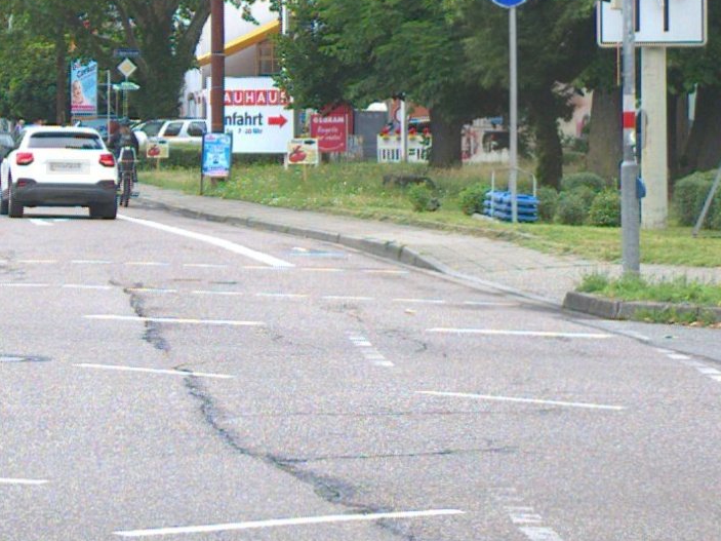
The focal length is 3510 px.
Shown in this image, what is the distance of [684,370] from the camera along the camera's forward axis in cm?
2262

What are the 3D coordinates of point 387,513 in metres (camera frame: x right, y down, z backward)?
(0.10, 0.95, -13.91)

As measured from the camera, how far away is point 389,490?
14909mm

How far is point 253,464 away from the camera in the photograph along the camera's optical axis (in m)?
15.8

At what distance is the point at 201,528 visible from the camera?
1342 centimetres

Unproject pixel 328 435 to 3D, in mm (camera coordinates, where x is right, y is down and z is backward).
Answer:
(-156, 814, -17541)

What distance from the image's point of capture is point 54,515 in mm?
13769

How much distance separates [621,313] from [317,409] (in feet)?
34.9

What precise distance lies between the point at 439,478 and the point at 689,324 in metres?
12.6

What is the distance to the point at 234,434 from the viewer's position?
17.6 m

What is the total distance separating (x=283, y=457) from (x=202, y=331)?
1046 centimetres

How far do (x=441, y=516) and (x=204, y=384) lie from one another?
23.4ft

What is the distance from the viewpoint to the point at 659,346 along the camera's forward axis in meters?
25.2

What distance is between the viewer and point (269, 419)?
728 inches

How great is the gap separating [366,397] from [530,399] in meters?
0.93

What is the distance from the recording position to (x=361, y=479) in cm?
1527

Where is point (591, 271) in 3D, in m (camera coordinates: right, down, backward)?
(2.33, 0.01, -35.95)
